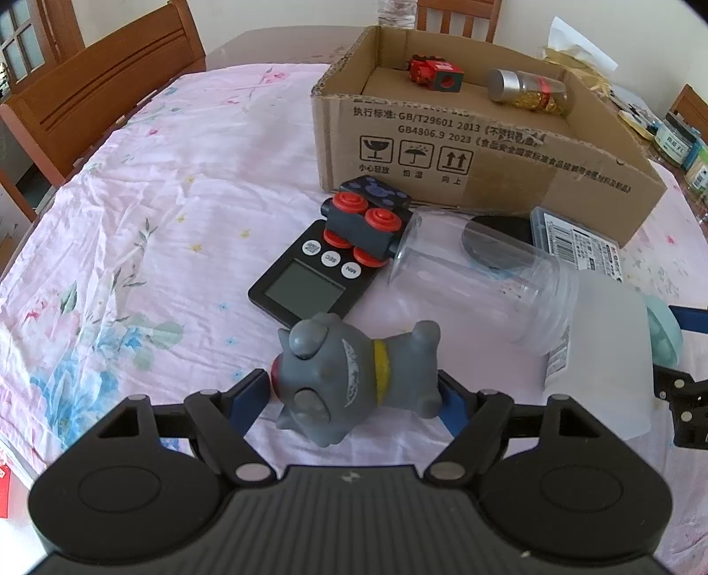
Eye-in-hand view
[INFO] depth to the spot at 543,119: 28 cm.
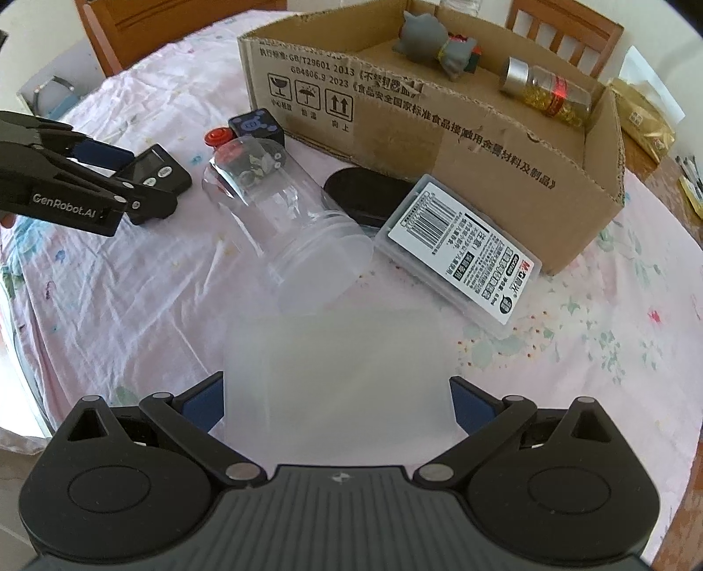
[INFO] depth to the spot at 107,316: 16 cm.
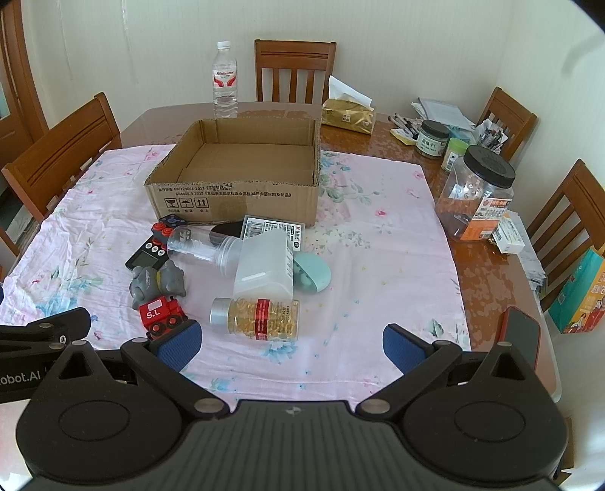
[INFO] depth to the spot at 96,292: 33 cm.
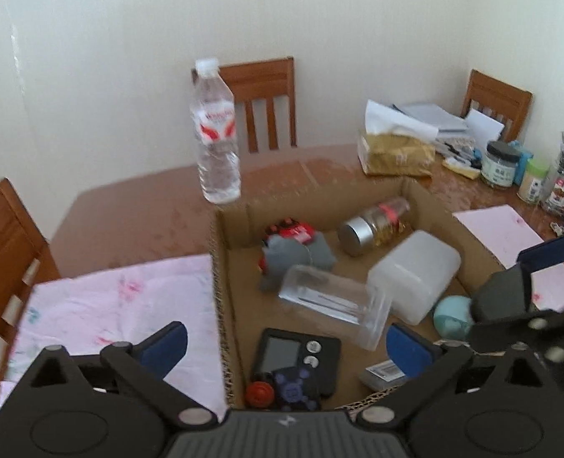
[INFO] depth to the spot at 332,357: 23 cm.
